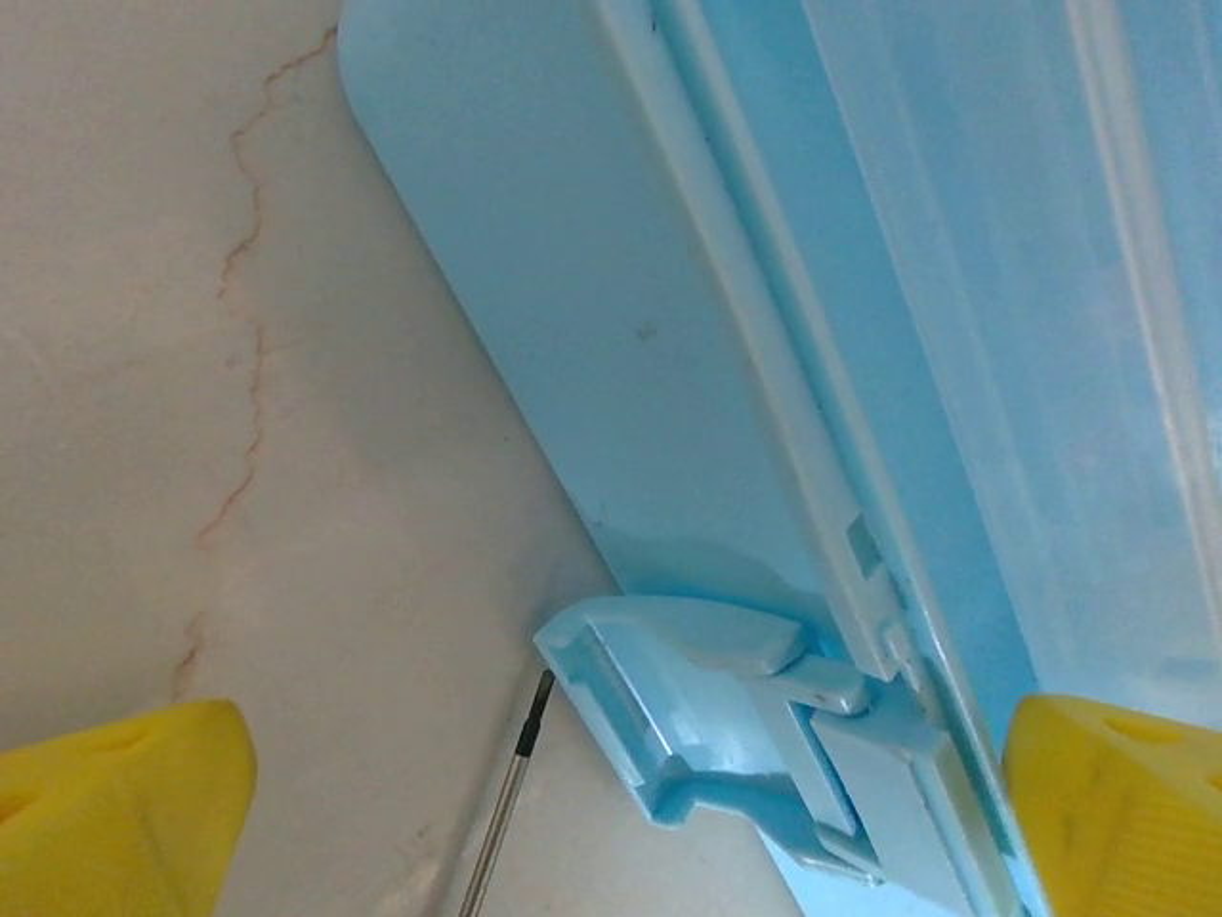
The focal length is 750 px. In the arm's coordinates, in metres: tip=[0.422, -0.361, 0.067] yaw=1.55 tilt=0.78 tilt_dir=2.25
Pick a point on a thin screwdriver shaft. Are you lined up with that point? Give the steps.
Thin screwdriver shaft: pixel (501, 812)
Going straight down, the gripper lands at: (471, 668)
Gap right in the picture ≈ 0.007 m
Gap up in the picture ≈ -0.027 m
Picture right, in the arm's axes = (cos(yaw), sin(yaw)) = (cos(1.55), sin(1.55)) = (0.021, 1.000)
Picture up, in the arm's axes = (-sin(yaw), cos(yaw)) = (-1.000, 0.021)
Move = gap right · picture right + gap up · picture up = 0.007 · (0.021, 1.000) + (-0.027) · (-1.000, 0.021) = (0.027, 0.006) m
New position = tip + move = (0.422, -0.361) + (0.027, 0.006) = (0.449, -0.355) m
Distance to move = √(0.027² + 0.006²) = 0.028 m
Lined up (within 0.02 m)? 0.028 ≥ 0.02, so no
